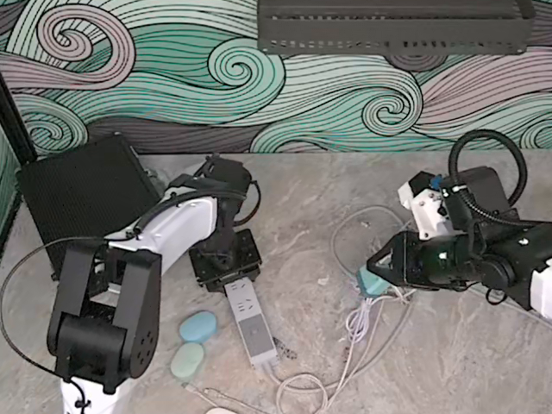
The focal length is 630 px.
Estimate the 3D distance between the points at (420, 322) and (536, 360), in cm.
18.3
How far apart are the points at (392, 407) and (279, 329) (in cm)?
21.2
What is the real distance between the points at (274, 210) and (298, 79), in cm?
24.3
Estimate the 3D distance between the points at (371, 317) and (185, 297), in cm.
30.5
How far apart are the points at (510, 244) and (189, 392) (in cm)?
52.8
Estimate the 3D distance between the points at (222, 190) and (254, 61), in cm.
40.9
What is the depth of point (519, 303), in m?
0.62
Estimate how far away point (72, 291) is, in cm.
61.0
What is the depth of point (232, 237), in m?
0.90
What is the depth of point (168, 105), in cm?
120.2
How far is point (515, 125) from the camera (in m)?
1.23
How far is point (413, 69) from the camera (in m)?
1.14
